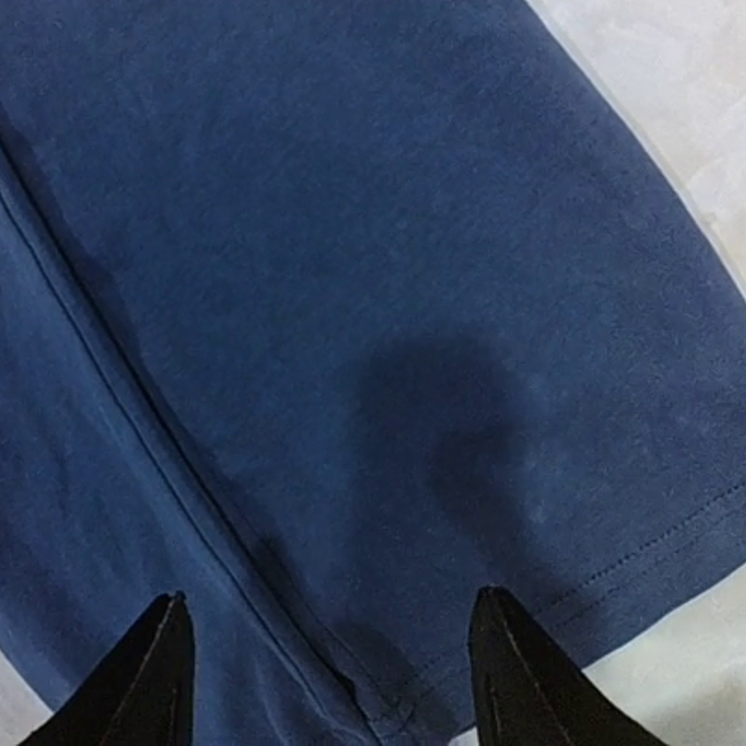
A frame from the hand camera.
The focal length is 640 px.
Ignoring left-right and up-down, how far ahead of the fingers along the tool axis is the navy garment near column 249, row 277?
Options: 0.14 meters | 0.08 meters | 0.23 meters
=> 0.08 meters
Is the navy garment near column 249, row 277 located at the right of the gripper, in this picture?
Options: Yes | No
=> No
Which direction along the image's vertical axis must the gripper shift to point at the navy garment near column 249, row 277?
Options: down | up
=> up
